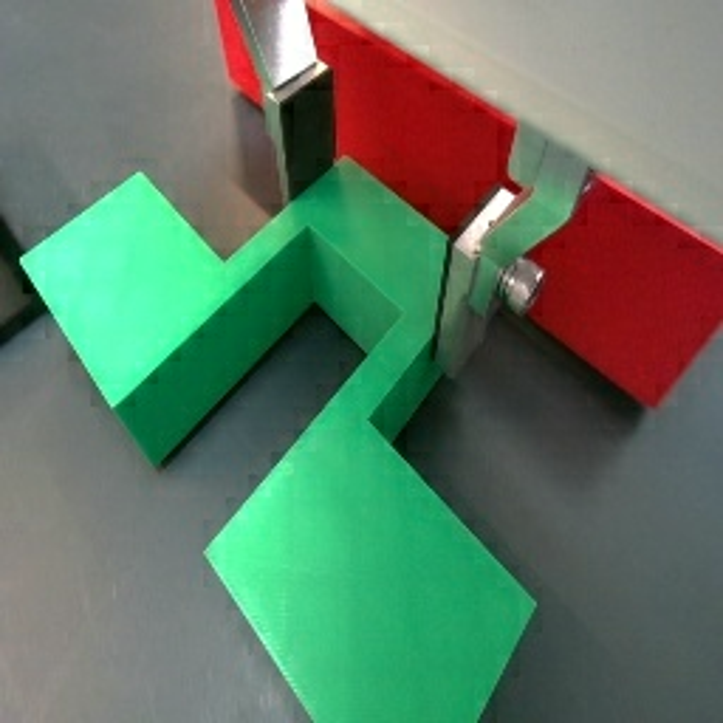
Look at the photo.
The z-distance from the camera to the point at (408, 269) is 15 centimeters.
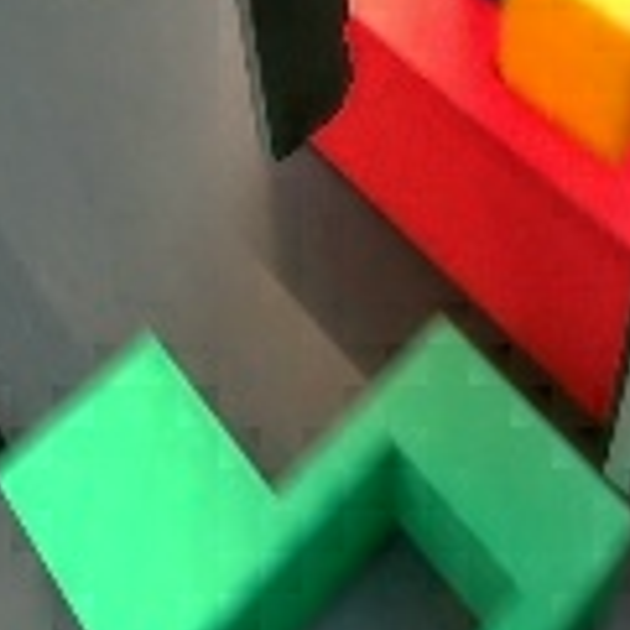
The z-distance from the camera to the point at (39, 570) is 22 centimeters.
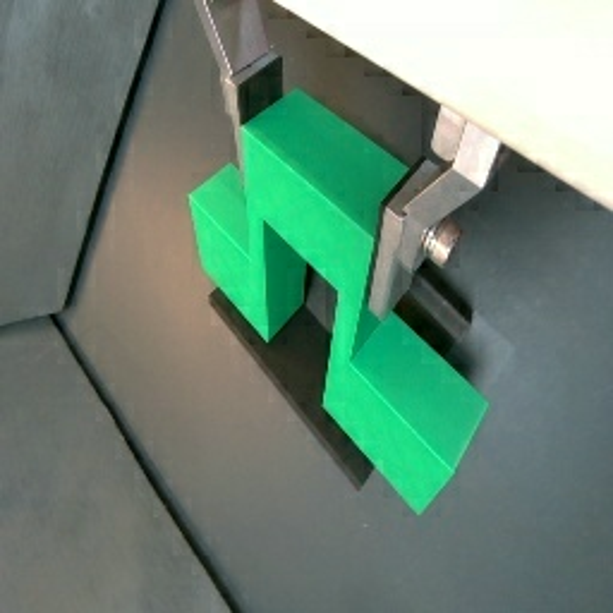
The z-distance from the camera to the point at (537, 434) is 19 centimeters.
